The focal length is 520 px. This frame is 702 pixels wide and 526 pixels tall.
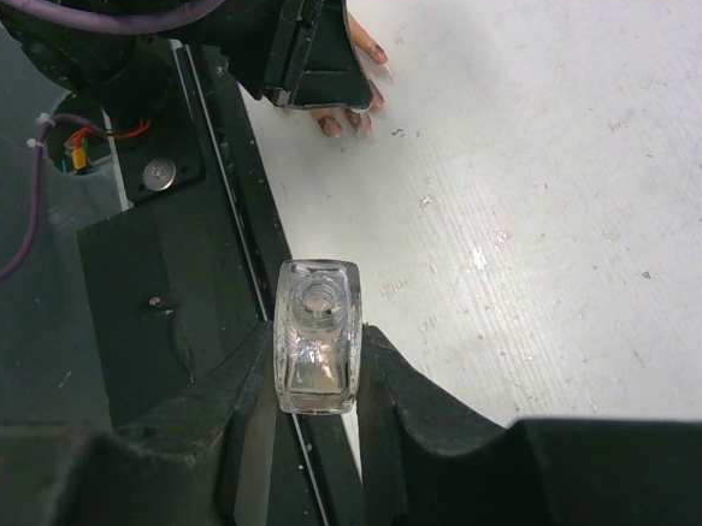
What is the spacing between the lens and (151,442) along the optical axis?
0.067 metres

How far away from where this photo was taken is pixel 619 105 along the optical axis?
1.263ft

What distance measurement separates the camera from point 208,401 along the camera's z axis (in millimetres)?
86

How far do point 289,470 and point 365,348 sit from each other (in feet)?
0.876

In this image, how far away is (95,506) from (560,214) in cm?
37.5

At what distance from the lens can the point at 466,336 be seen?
358 mm

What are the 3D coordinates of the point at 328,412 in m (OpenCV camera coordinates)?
(-0.006, 0.036, 0.127)

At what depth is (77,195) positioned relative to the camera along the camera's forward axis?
44.4cm

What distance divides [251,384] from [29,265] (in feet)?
1.396

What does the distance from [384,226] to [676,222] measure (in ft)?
0.639

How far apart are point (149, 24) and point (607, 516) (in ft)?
0.848

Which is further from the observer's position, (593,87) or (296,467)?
(593,87)

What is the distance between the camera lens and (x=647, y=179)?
36.7cm

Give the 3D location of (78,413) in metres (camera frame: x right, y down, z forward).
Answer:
(-0.210, 0.116, 0.390)

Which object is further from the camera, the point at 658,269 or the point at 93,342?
the point at 93,342

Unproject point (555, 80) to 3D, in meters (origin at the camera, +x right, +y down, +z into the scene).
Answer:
(0.153, -0.137, 0.398)

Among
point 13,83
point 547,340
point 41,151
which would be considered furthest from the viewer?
point 13,83

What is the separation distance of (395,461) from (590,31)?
0.428 m

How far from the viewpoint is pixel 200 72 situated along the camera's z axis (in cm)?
45.7

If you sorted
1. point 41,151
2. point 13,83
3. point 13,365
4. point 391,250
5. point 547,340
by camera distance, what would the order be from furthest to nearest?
point 13,83 > point 41,151 > point 13,365 > point 391,250 > point 547,340

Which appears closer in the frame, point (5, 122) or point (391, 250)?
point (391, 250)

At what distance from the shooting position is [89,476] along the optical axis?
0.035 m

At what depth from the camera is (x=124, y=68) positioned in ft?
1.249
